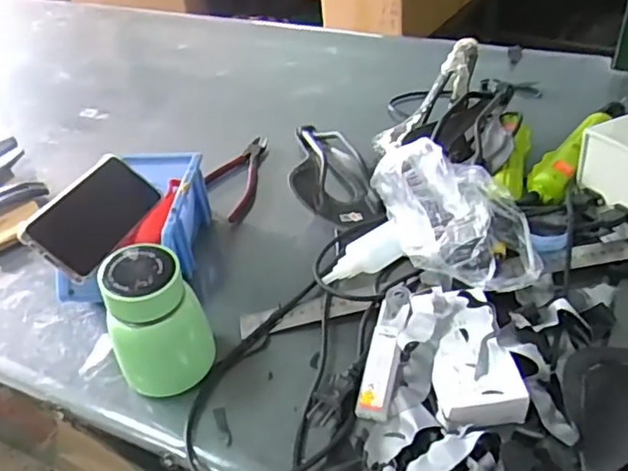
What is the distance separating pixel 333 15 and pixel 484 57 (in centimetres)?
111.8

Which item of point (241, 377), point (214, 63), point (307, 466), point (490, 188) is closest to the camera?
point (307, 466)

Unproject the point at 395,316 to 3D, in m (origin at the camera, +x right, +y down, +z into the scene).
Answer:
(0.073, 0.072, 0.548)

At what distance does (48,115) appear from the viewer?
97.4cm

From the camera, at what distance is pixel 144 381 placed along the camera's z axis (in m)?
0.522

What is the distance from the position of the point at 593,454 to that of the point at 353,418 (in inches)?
7.06

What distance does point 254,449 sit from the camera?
1.603 ft

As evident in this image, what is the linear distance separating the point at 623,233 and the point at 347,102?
44.5 cm

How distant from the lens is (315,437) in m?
0.492

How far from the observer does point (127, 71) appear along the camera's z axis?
1048mm

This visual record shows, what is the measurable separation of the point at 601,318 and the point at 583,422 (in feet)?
0.388

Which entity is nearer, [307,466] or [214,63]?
[307,466]

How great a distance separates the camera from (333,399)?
497 millimetres

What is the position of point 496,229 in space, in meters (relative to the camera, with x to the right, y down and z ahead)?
(0.179, -0.006, 0.601)

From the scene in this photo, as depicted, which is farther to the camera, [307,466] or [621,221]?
[621,221]

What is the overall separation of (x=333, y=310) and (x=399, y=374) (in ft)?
0.318

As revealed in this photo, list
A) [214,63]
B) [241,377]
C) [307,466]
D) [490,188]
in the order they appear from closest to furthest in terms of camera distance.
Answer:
[307,466] < [241,377] < [490,188] < [214,63]

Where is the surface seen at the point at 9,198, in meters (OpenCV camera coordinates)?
(-0.376, -0.046, 0.753)

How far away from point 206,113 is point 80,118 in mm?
199

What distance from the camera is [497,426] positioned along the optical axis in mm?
476

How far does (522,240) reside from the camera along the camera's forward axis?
583mm

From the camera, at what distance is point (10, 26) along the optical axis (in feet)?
4.228

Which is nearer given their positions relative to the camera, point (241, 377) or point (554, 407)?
point (554, 407)
